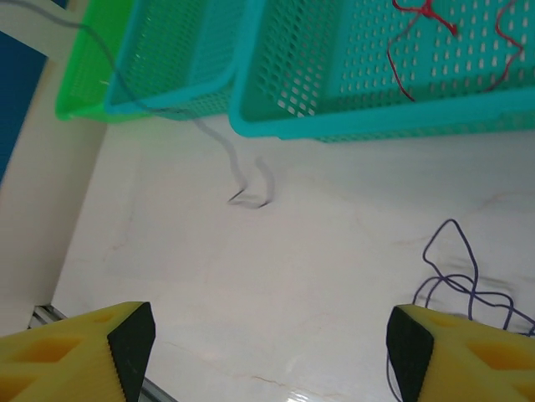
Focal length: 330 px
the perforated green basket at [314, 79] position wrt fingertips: Right 4.7 cm, then up 3.2 cm, then forward 29.8 cm.
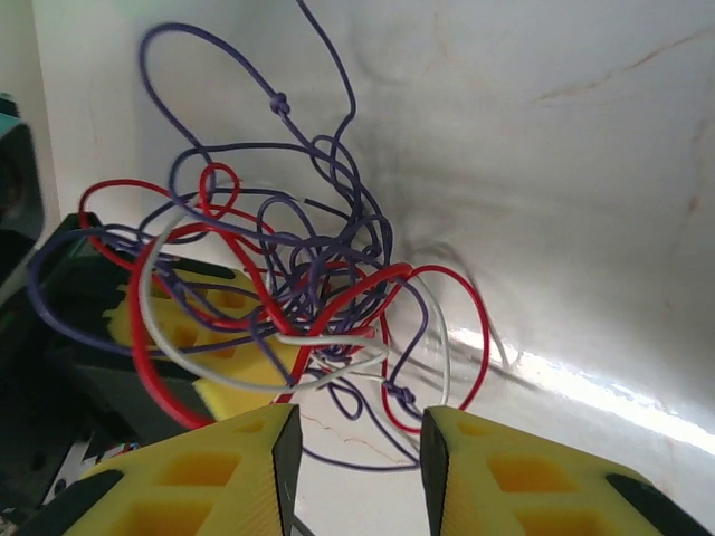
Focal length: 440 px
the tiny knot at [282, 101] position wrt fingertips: Left 3.5 cm, then up 5.2 cm, then forward 13.4 cm.
